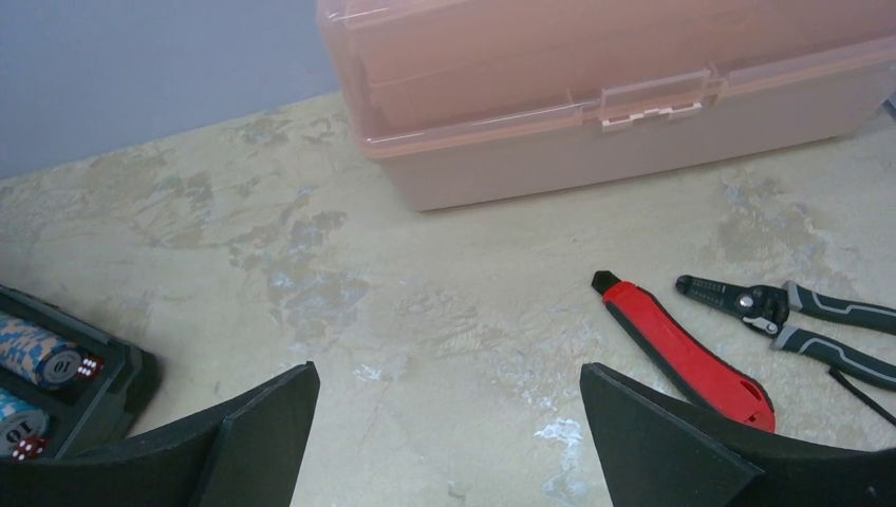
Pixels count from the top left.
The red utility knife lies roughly 24.9 cm from the fingertips.
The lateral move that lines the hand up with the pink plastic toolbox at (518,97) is 4.9 cm to the right.
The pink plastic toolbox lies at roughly 32.5 cm from the camera.
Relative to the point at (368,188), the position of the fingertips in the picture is lower.
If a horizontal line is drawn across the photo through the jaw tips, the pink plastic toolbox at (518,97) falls above it.
